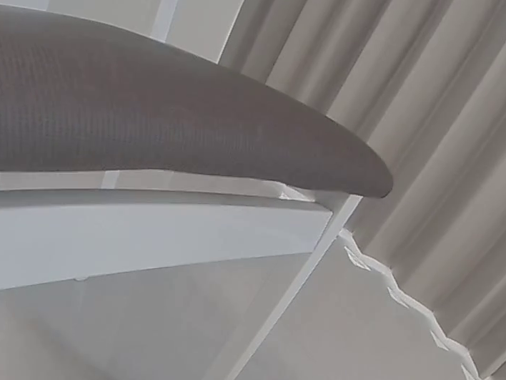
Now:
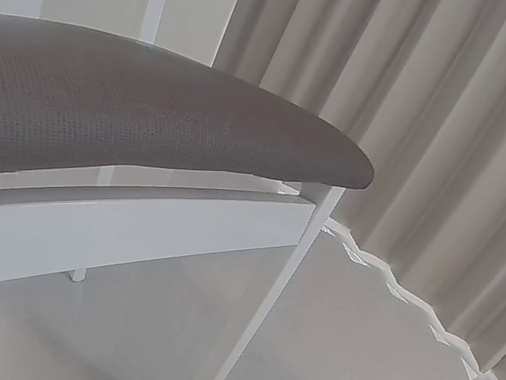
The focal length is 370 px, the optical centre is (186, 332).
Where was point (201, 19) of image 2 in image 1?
[208, 18]
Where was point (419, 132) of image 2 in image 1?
[425, 137]
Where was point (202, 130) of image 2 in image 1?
[235, 135]
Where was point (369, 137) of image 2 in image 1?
[373, 140]
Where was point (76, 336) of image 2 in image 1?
[79, 337]
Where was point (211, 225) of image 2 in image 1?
[231, 232]
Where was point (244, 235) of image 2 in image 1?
[262, 241]
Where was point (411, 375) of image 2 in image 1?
out of view
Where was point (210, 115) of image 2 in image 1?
[243, 119]
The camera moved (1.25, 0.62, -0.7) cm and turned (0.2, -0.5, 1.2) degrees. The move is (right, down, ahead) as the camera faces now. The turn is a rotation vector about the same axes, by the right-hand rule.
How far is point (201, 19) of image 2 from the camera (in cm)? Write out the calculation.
Match in image 1: (208, 18)
Lens distortion: too large to triangulate
Depth ≈ 148.6 cm
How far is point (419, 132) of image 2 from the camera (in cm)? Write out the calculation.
Match in image 1: (425, 137)
Lens distortion: too large to triangulate
Depth ≈ 110.0 cm
